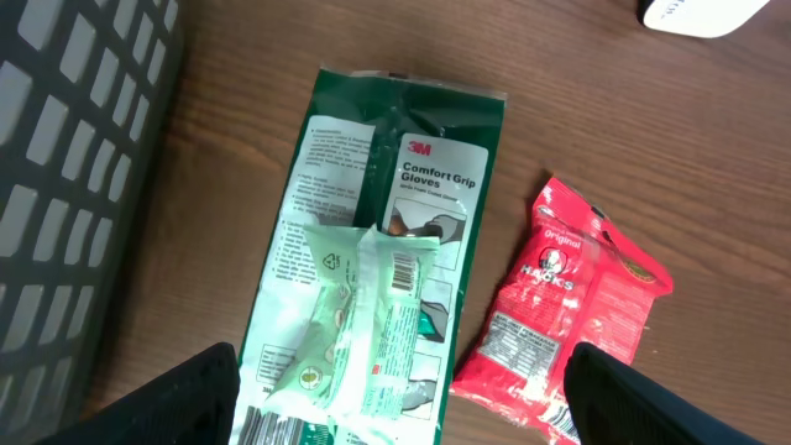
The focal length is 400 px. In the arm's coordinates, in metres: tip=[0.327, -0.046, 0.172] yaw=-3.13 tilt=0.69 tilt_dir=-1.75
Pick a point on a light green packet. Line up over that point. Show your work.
Light green packet: pixel (344, 381)
Spot straight below the gripper: (359, 335)
Error right in the image: about -0.007 m
Error up in the image: about -0.025 m
Image right, in the arm's axes = (cos(yaw), sin(yaw)) = (cos(-3.13), sin(-3.13)) = (-1.000, -0.012)
Image up, in the arm's axes = (-sin(yaw), cos(yaw)) = (0.012, -1.000)
Move = error right * image right + error up * image up = -0.007 * (-1.000, -0.012) + (-0.025) * (0.012, -1.000) = (0.007, 0.025) m
New position = tip + move = (0.327, -0.046) + (0.007, 0.025) = (0.334, -0.021) m
Length of the move = sqrt(0.007^2 + 0.025^2) = 0.026 m
Lined up before moving (within 0.02 m)? 0.026 >= 0.02, so no
